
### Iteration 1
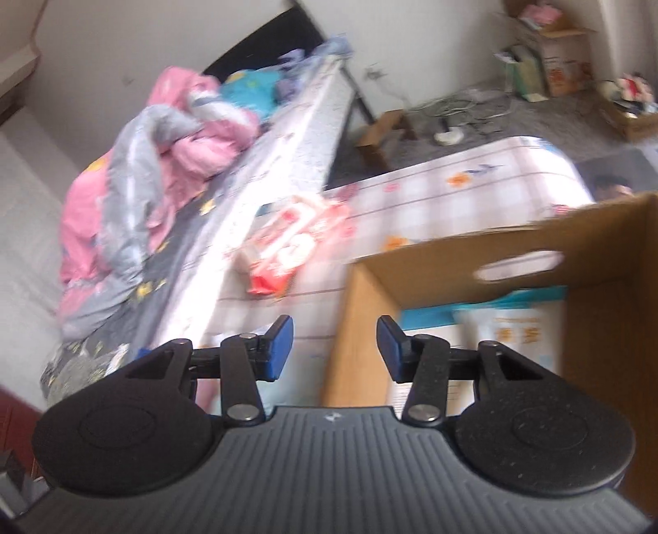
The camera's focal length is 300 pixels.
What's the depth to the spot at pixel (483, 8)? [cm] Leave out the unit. 110.4

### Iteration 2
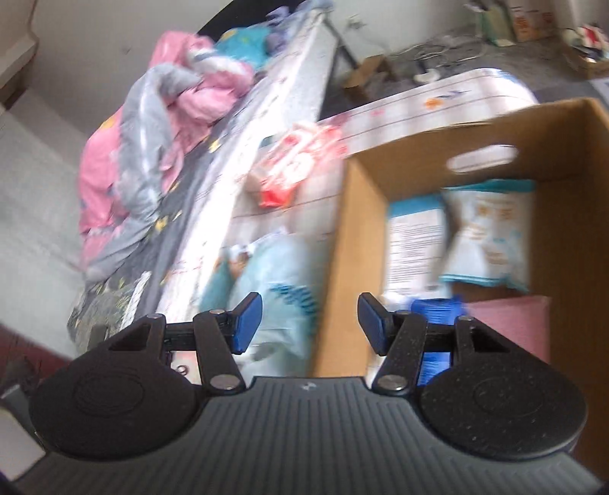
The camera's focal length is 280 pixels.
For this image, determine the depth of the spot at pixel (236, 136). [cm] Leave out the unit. 78.8
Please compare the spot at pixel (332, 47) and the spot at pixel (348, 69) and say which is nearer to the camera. spot at pixel (332, 47)
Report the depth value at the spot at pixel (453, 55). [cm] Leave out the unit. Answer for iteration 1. 137.7

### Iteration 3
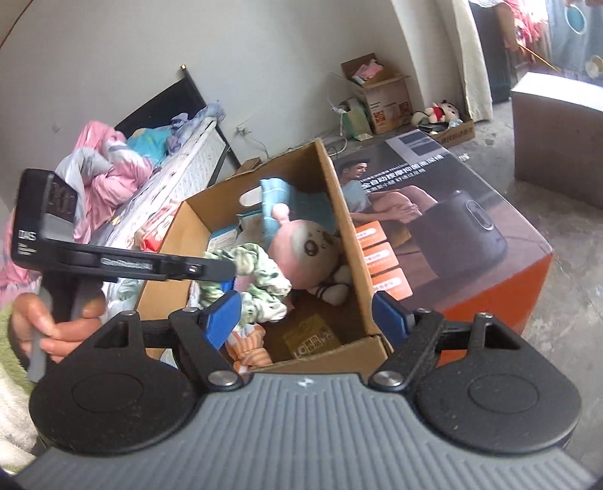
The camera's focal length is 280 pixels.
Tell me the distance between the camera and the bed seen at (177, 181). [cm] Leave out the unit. 117.4
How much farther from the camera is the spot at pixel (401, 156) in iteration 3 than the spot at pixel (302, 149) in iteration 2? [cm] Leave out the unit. 13.7

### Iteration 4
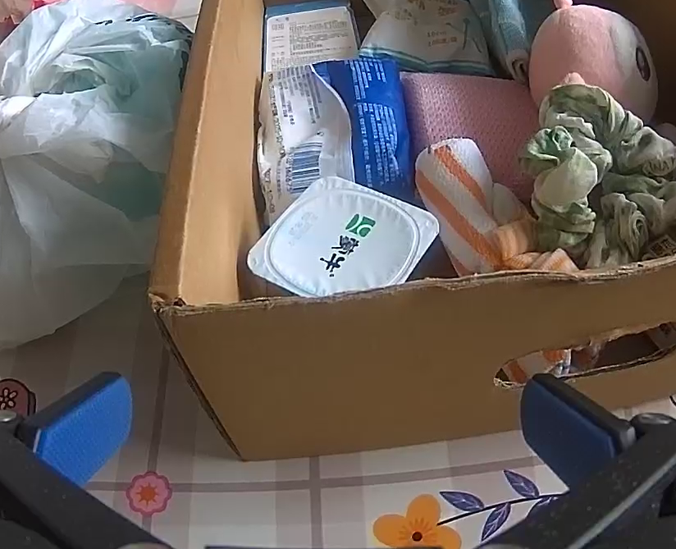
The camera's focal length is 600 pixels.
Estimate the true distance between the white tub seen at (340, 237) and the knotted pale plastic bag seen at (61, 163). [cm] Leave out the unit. 13.9
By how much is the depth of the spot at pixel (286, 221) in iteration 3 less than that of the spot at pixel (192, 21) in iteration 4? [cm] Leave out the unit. 14.8
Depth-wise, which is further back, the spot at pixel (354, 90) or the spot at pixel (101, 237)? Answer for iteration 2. spot at pixel (354, 90)
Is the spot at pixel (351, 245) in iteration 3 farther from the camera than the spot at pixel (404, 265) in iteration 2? Nope.
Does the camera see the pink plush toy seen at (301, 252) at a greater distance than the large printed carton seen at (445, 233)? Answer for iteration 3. Nope.
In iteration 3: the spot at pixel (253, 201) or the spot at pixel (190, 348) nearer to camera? spot at pixel (190, 348)
